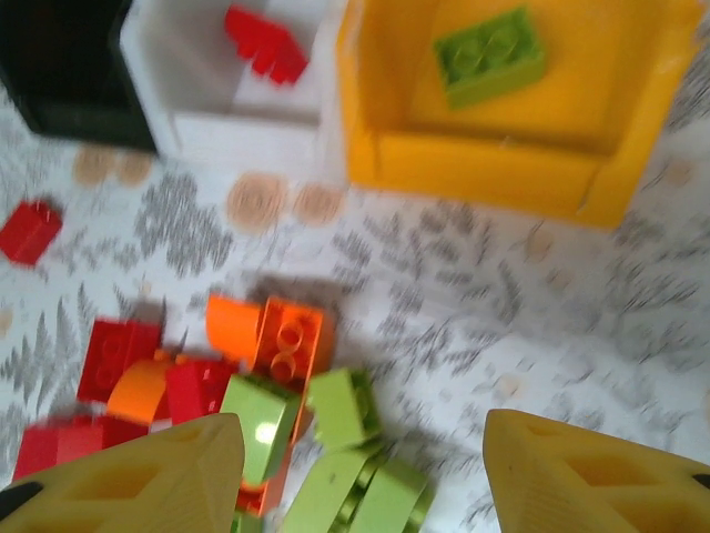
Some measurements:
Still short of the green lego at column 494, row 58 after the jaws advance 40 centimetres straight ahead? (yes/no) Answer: No
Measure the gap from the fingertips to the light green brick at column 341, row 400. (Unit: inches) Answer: The light green brick at column 341, row 400 is 3.8 inches away.
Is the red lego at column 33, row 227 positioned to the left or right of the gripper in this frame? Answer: Left, judging by the image.
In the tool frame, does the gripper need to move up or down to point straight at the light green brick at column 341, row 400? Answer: The gripper should go down.
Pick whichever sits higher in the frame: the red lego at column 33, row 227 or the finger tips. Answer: The red lego at column 33, row 227 is higher in the frame.
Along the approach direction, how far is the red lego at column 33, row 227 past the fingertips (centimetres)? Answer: 21.6 centimetres ahead.
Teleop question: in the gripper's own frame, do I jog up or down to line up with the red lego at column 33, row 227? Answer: In the tool frame, the vertical direction toward the red lego at column 33, row 227 is down.
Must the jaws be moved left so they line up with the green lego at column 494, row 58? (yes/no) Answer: No
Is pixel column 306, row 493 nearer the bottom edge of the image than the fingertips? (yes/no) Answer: Yes.
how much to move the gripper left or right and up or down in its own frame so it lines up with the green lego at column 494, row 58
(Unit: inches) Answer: The gripper should go 2.6 inches right and 2.9 inches up.
